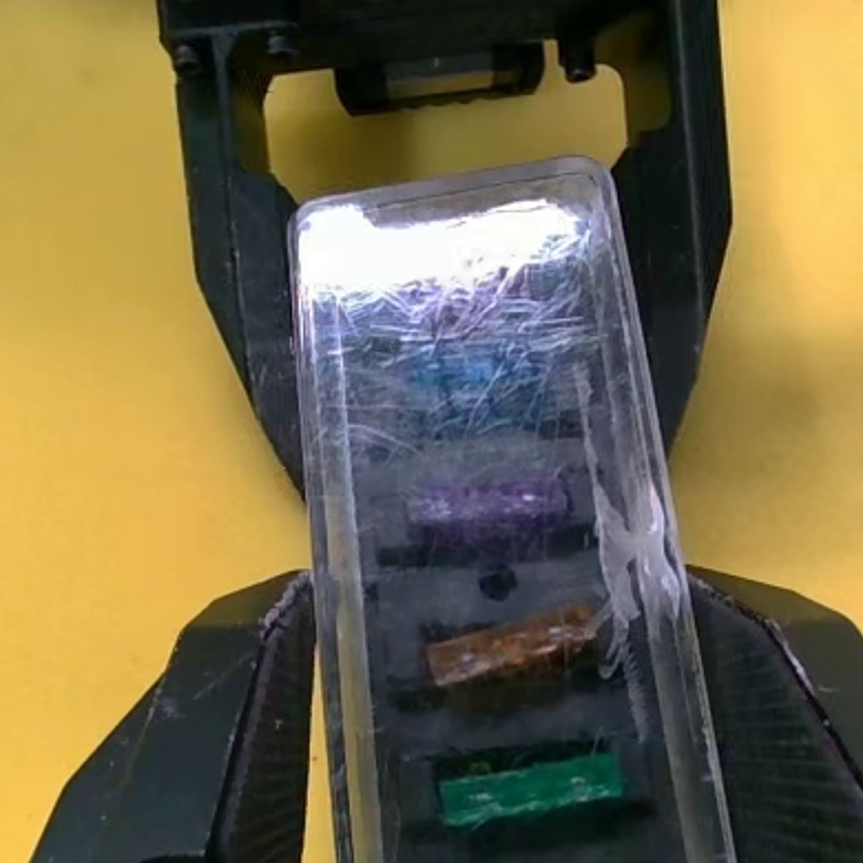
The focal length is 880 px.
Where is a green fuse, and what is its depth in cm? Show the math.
Pixel: (565, 784)
Edges: (443, 805), (620, 776)
Apparent span = sqrt((620 - 443)**2 + (805 - 776)**2) = 179 px
Actual span ~ 1.8 cm
Depth = focal length * actual span / apparent span = 880 * 1.8 / 179 = 8.8 cm
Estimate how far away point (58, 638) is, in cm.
13.3
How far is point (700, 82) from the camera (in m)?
0.115
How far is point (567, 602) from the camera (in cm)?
9.7
